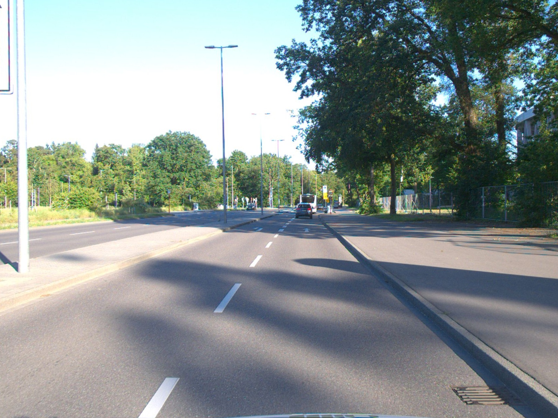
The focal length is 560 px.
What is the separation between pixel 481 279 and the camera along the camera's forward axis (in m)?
10.3

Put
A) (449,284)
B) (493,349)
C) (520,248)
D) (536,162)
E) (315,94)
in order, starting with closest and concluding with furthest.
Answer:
(493,349), (449,284), (520,248), (536,162), (315,94)

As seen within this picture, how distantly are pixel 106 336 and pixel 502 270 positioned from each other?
8.05m

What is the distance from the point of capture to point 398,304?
8.77 m

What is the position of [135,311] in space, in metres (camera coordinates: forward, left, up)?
(8.09, 2.02, -1.38)

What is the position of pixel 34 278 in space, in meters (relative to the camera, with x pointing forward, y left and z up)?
(10.47, 4.45, -1.20)

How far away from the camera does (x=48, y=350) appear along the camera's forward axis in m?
6.00

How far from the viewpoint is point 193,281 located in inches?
439

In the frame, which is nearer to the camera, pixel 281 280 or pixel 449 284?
pixel 449 284

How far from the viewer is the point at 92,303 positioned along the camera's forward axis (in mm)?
8738

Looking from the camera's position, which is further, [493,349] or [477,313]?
[477,313]

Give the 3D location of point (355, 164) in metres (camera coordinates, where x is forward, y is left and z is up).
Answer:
(49.61, -6.75, 3.78)

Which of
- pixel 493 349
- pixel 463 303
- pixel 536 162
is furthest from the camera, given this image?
pixel 536 162

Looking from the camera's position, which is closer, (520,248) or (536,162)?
(520,248)

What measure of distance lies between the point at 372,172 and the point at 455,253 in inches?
1862

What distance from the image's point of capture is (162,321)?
7424 millimetres

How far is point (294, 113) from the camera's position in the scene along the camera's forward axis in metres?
65.4

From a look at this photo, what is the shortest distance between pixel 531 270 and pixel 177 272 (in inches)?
294

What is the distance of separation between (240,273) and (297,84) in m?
27.6

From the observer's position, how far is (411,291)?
31.1 ft

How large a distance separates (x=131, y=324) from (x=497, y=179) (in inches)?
1212

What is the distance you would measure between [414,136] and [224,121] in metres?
13.6

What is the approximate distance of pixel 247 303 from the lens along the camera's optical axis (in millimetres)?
8754
